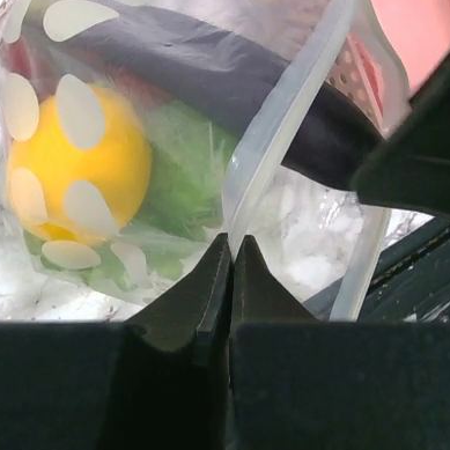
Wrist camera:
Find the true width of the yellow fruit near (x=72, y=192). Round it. 6 cm
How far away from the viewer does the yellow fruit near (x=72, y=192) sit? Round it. 20 cm
